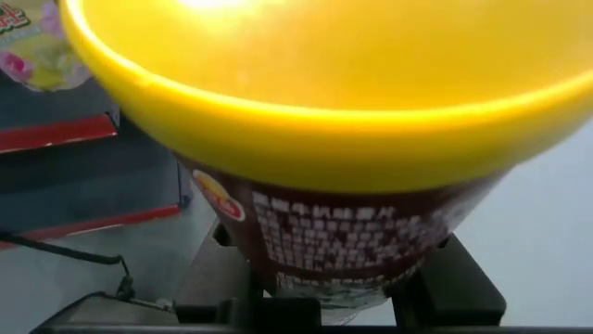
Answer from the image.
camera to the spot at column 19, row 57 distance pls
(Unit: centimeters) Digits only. 49.1
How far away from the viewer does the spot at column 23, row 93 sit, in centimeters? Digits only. 55.2
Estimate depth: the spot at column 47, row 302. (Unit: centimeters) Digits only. 81.3
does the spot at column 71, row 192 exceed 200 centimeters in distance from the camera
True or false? false
